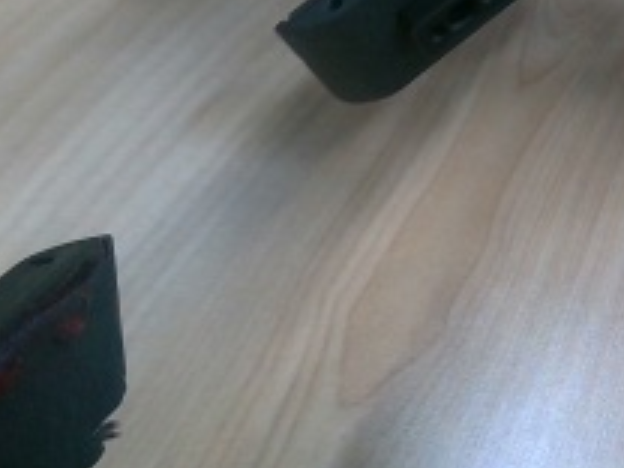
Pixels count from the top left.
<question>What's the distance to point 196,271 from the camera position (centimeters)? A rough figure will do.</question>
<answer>16</answer>
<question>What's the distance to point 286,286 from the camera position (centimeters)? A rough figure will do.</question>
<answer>17</answer>
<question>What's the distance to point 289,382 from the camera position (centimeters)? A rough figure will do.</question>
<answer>15</answer>
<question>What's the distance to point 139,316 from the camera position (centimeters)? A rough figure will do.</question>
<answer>16</answer>
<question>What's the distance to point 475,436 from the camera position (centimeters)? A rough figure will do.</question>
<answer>15</answer>
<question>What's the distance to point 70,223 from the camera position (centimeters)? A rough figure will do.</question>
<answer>17</answer>
